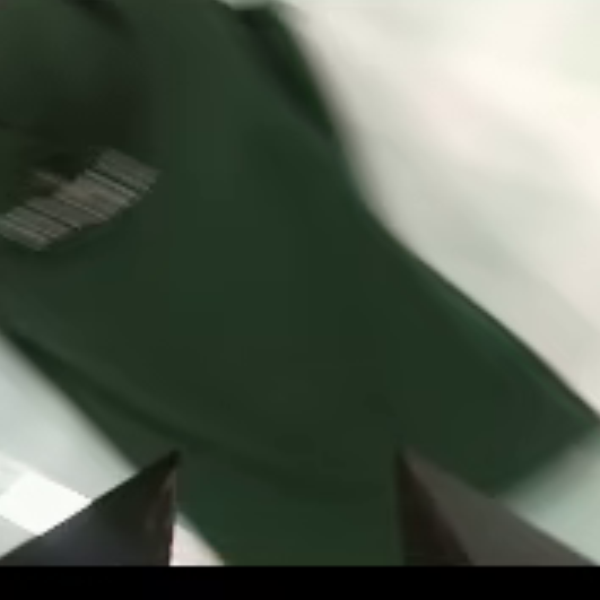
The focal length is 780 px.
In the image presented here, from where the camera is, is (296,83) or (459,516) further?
(296,83)

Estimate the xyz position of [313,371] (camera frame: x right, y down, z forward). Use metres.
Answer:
(0.006, 0.031, 0.340)

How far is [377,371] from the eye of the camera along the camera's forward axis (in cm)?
33.0

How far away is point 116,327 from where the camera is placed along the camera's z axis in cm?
36.5

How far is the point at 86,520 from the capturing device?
5.77 inches

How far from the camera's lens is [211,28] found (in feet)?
1.083

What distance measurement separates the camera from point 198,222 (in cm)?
34.2

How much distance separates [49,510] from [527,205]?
0.944 ft

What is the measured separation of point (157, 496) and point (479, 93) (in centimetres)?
21.2

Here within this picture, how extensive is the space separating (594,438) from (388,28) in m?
0.181

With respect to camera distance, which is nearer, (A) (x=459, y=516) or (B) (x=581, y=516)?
(A) (x=459, y=516)

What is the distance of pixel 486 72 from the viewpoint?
30.5 cm

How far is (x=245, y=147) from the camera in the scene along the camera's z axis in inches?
13.01

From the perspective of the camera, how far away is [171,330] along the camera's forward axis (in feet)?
1.167

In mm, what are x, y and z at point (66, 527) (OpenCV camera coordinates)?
(-44, 43, 144)

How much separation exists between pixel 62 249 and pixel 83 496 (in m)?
0.131

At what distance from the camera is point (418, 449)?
32.7cm

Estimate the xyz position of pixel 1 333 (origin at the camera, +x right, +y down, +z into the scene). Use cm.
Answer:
(-15.6, 1.8, 40.2)

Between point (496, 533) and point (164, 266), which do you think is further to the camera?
point (164, 266)

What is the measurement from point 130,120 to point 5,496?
0.220 m

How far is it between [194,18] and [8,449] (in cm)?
24.3
